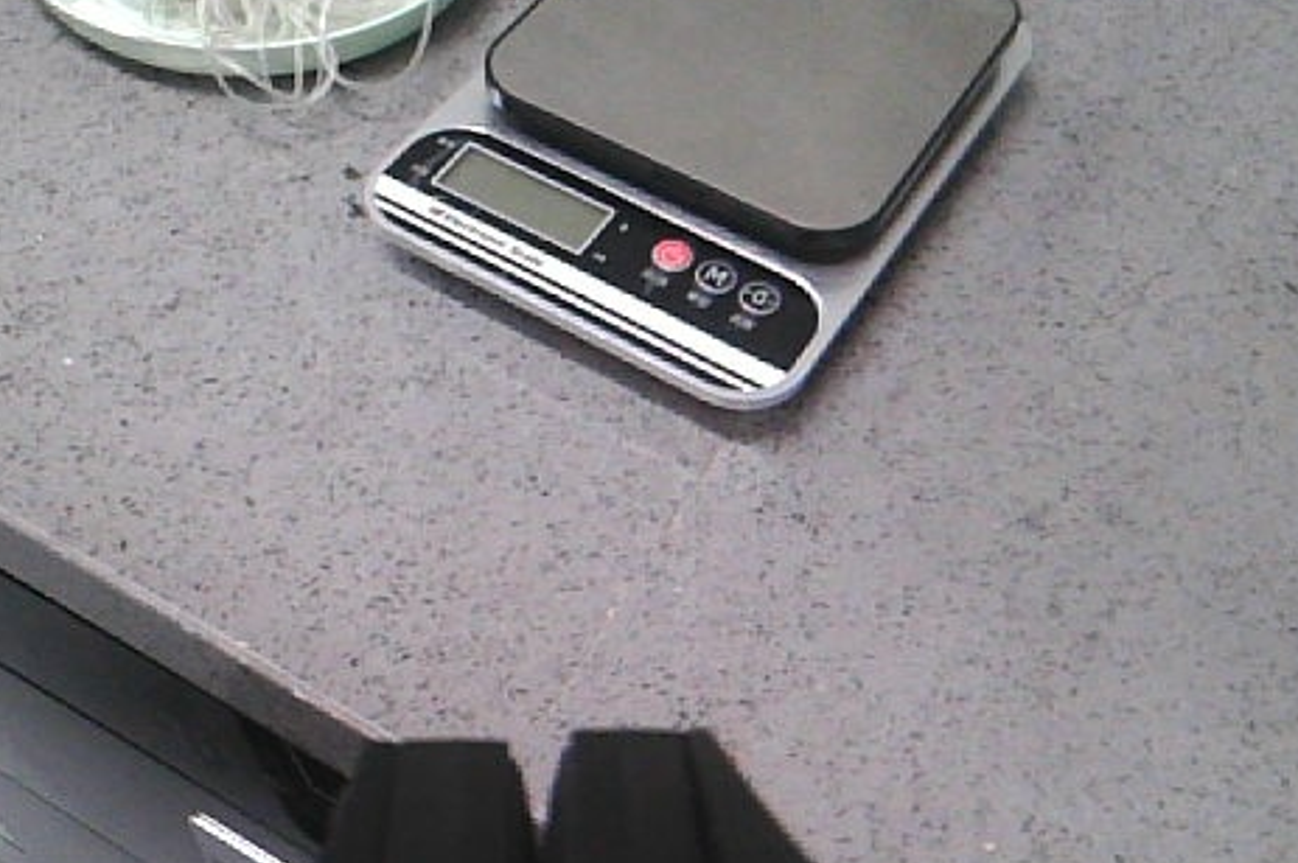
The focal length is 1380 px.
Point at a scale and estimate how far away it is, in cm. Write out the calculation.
Pixel: (705, 138)
Endpoints: (538, 1), (892, 248)
Span in the image = √((892 − 538)² + (248 − 1)²) = 432 px
Real span ≈ 14.0 cm
Distance from the camera = focal length × real span ÷ span in the image = 1380 × 14.0 ÷ 432 = 44.7 cm
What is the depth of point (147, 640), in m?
0.378
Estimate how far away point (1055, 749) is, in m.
0.343
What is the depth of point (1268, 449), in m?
0.398
